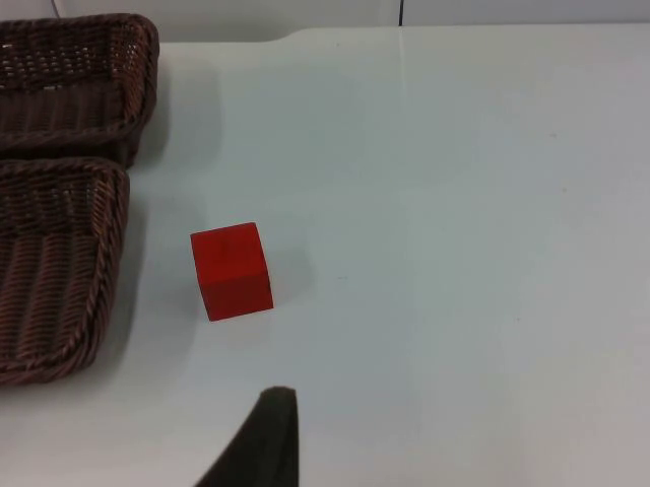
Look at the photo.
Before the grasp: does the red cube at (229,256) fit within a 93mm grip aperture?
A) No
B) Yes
B

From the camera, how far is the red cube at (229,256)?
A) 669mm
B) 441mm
B

